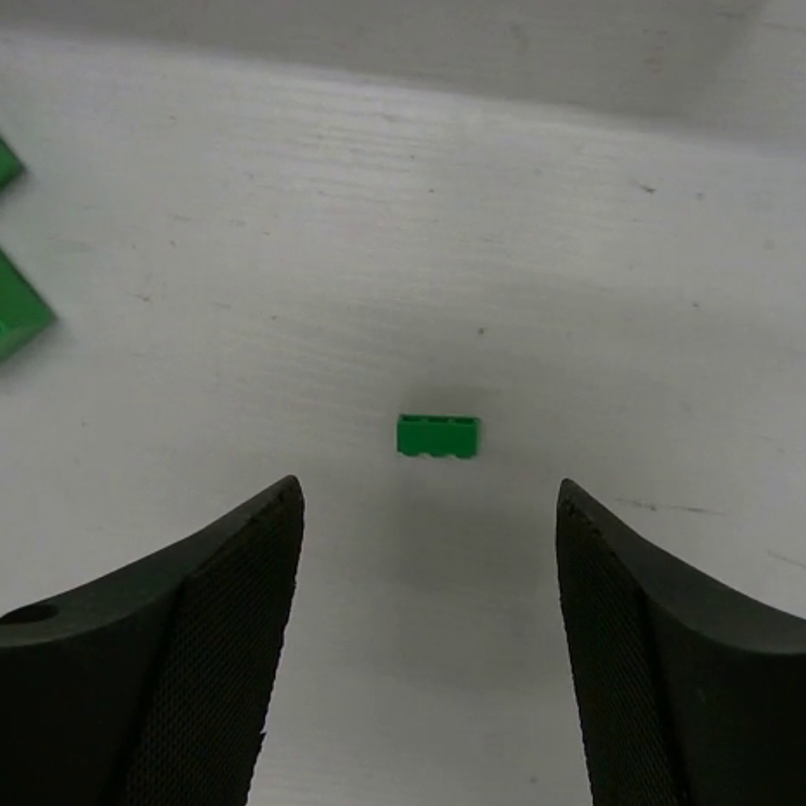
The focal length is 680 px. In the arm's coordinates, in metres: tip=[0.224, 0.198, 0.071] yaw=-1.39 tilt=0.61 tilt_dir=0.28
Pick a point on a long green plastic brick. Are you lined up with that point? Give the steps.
Long green plastic brick: at (423, 435)
Going straight down, the gripper lands at: (447, 427)
Gap right in the picture ≈ -0.006 m
Gap up in the picture ≈ -0.002 m
Picture right, in the arm's axes = (cos(yaw), sin(yaw)) = (cos(-1.39), sin(-1.39)) = (0.180, -0.984)
Picture up, in the arm's axes = (-sin(yaw), cos(yaw)) = (0.984, 0.180)
Move = gap right × picture right + gap up × picture up = -0.006 × (0.180, -0.984) + (-0.002) × (0.984, 0.180) = (-0.003, 0.006) m
Goal = tip + move = (0.224, 0.198) + (-0.003, 0.006) = (0.221, 0.204) m
Distance to move = √((-0.003)² + 0.006²) = 0.007 m
Lined up (within 0.02 m)? 0.007 < 0.02, so yes
